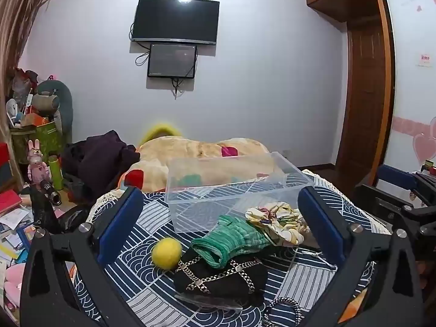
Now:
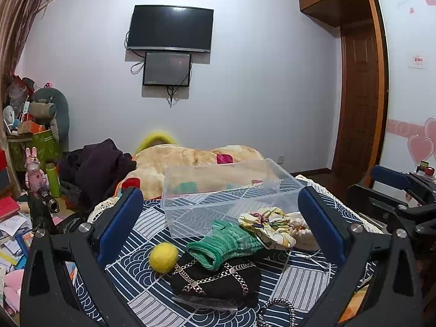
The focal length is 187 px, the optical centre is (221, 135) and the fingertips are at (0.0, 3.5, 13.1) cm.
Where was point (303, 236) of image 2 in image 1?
[309, 233]
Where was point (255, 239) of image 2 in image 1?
[262, 236]
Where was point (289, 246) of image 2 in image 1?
[297, 243]
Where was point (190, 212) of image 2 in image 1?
[194, 206]
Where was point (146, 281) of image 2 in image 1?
[148, 277]
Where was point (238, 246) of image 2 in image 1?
[245, 242]
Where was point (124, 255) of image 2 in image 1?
[126, 250]
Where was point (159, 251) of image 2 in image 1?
[162, 246]
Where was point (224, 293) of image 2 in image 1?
[229, 292]
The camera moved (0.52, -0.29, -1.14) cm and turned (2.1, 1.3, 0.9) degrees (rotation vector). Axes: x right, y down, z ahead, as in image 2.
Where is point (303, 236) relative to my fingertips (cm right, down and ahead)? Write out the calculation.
In image 1: (309, 233)
Lens distortion: too large to triangulate
Depth by eye ≈ 23.8 cm
Right of the camera ≈ 12.7 cm
Down from the camera ≈ 15.7 cm
From the fingertips = (right, down, depth) - fingertips = (12.7, 15.7, 23.8) - (0.0, 3.5, 13.1) = (12.7, 12.2, 10.7) cm
Between the fingers? no
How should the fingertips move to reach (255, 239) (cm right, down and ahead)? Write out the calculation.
In image 1: (262, 236)
Lens distortion: too large to triangulate
Depth by eye ≈ 21.8 cm
Right of the camera ≈ 4.5 cm
Down from the camera ≈ 13.9 cm
From the fingertips = (right, down, depth) - fingertips = (4.5, 13.9, 21.8) - (0.0, 3.5, 13.1) = (4.5, 10.4, 8.7) cm
Between the fingers? no
